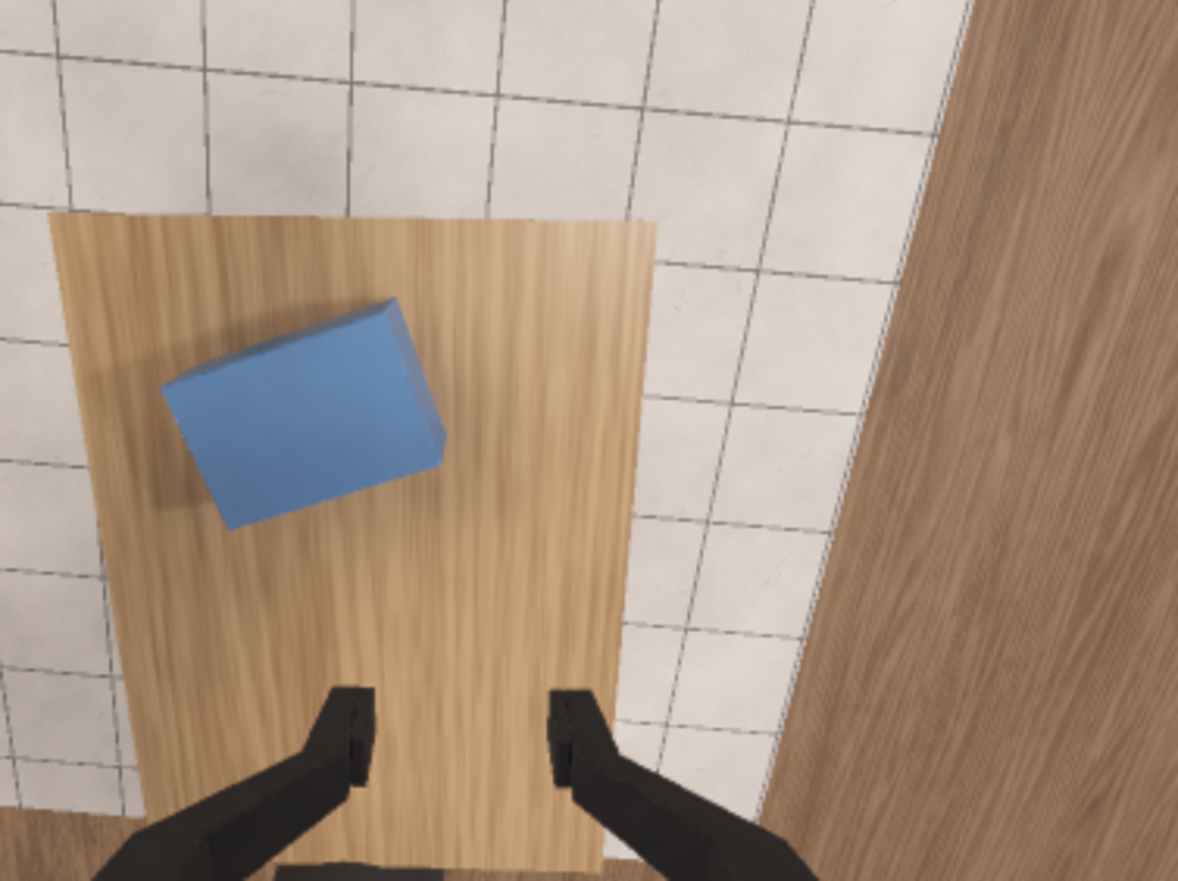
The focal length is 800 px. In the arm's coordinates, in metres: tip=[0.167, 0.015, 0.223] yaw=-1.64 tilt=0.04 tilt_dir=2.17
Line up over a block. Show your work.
Block: at (310, 417)
Going straight down, the gripper lands at: (481, 418)
Gap right in the picture ≈ -0.057 m
Gap up in the picture ≈ 0.010 m
Picture right, in the arm's axes = (cos(yaw), sin(yaw)) = (cos(-1.64), sin(-1.64)) = (-0.069, -0.998)
Picture up, in the arm's axes = (-sin(yaw), cos(yaw)) = (0.998, -0.069)
Move = gap right × picture right + gap up × picture up = -0.057 × (-0.069, -0.998) + 0.010 × (0.998, -0.069) = (0.014, 0.056) m
Goal = tip + move = (0.167, 0.015) + (0.014, 0.056) = (0.181, 0.071) m
Distance to move = √(0.014² + 0.056²) = 0.058 m
Lined up to begin with (within 0.02 m)? 0.058 ≥ 0.02, so no
